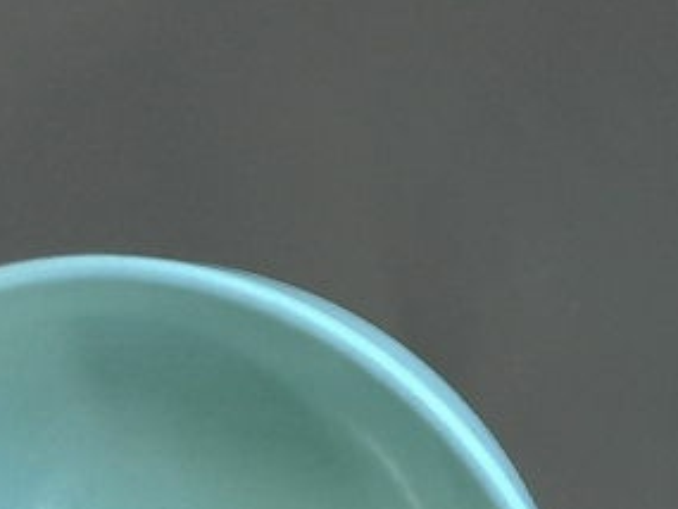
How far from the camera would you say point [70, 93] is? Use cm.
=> Along the camera's viewing axis, point [70, 93] is 26.6cm out.
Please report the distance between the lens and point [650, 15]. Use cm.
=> The depth at point [650, 15] is 20.4cm.
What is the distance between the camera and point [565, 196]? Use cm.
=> Point [565, 196] appears at a camera distance of 21.7cm.
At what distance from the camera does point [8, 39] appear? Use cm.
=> The distance between the lens and point [8, 39] is 27.1cm.
